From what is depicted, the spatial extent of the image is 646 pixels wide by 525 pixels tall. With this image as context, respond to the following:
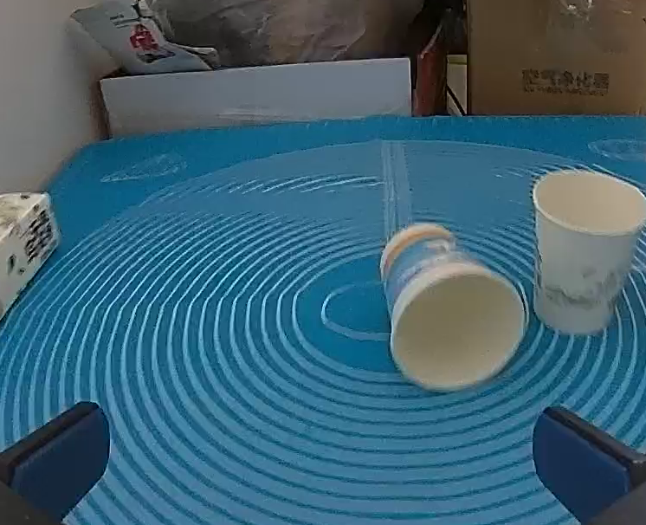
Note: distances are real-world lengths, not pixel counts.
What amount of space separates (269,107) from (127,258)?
11.19 inches

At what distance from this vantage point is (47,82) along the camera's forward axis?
62.4cm

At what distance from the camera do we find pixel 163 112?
0.717m

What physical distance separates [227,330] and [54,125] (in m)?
0.388

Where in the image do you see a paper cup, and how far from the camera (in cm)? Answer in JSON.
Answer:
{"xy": [447, 311], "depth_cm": 31.8}

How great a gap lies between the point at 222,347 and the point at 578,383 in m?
0.205

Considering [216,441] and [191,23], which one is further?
[191,23]

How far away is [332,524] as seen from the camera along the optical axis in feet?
0.880

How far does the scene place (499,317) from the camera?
321mm

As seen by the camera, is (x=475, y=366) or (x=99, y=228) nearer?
(x=475, y=366)

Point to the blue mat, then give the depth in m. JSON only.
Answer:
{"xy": [239, 385], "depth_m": 0.351}

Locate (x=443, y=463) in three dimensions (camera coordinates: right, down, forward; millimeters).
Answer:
(57, 95, 292)

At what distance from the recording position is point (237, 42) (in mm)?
700

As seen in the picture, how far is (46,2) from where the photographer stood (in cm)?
61.0

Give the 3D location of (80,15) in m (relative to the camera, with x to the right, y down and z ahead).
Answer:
(-0.272, -0.277, 0.653)

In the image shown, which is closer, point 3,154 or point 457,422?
point 457,422

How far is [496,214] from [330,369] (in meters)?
0.215

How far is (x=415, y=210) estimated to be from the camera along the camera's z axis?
50.4cm

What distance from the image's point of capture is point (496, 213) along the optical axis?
1.624 ft
